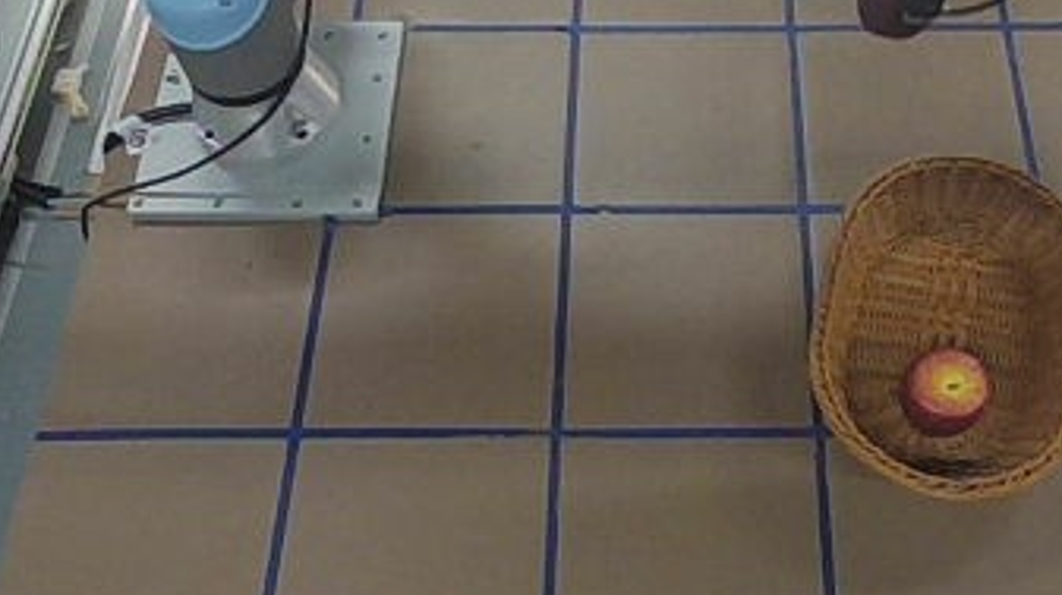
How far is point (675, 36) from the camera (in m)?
1.297
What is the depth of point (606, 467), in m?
1.051
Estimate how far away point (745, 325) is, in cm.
111.8
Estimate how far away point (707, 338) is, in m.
1.113
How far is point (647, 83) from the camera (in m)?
1.263
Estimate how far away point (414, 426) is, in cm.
106.8
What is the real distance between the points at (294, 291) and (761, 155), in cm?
48.9
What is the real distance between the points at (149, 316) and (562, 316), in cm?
39.9
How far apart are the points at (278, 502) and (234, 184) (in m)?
0.345
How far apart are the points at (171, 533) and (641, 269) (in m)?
0.487
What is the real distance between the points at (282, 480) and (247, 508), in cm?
3.7
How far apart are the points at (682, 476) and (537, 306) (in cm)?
22.2
